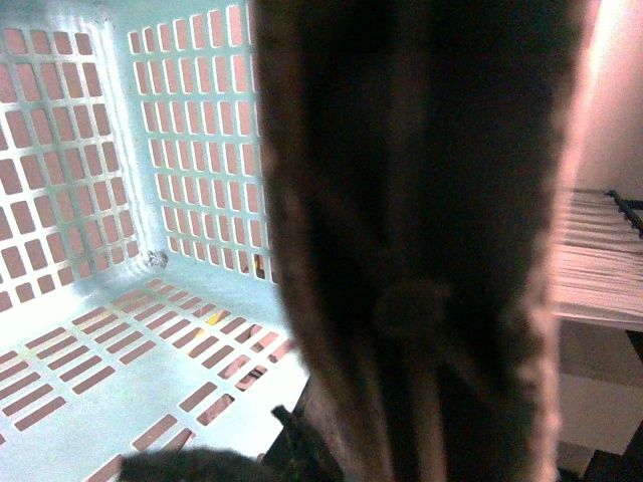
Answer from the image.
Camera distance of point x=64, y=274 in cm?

Looks like 28.3 centimeters.

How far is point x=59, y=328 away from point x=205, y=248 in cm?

They're about 11.6 centimeters apart.

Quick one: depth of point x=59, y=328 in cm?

28.1 centimeters.

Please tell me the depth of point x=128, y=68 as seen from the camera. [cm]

Around 27.9 centimeters.

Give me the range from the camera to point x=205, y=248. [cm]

Looks like 32.5 centimeters.

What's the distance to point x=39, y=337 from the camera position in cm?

I'd say 27.2 centimeters.

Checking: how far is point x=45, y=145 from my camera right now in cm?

Its depth is about 25.8 centimeters.

